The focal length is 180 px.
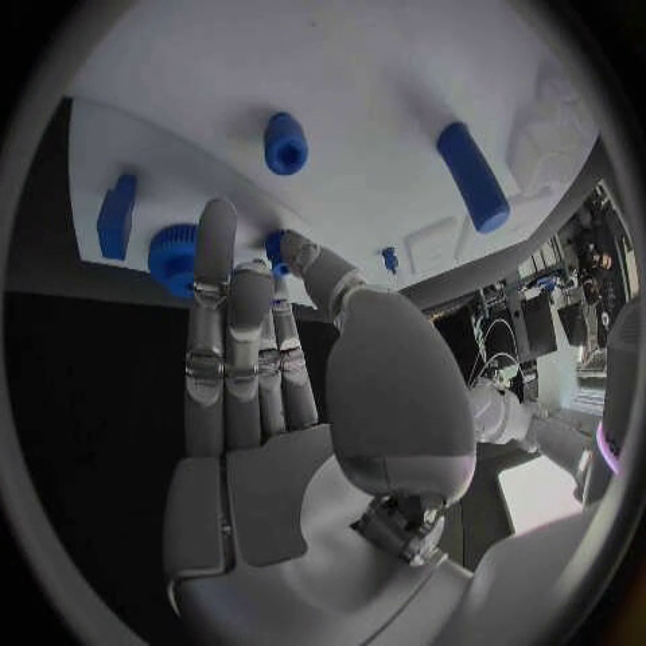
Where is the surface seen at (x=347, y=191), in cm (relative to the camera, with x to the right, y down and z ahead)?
(1.5, -5.3, 8.2)

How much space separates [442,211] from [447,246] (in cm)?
7.3

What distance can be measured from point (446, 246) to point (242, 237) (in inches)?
7.89

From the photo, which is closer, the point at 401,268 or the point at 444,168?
the point at 444,168

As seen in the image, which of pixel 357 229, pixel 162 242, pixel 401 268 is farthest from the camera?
pixel 401 268

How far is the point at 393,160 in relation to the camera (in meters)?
0.063

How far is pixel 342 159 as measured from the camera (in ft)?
0.201

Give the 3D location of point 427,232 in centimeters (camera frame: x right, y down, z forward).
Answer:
(9.5, -6.4, 13.6)

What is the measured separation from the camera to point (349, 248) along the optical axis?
14.5 centimetres

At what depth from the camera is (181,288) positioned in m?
0.102

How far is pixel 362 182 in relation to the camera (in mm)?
75

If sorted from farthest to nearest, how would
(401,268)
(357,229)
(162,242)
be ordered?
(401,268)
(357,229)
(162,242)

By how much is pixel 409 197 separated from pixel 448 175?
0.025 metres

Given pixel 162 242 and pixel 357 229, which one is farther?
pixel 357 229

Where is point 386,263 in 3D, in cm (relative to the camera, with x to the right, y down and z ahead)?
(6.6, -4.6, 16.5)

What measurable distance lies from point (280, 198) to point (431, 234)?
133 mm

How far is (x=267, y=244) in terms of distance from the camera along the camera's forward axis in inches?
4.34

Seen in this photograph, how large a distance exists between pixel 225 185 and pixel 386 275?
202mm

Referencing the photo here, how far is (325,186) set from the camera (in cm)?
7.6

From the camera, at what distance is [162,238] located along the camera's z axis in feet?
0.249

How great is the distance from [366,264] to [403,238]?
0.147 feet

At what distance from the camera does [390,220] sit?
11.5cm
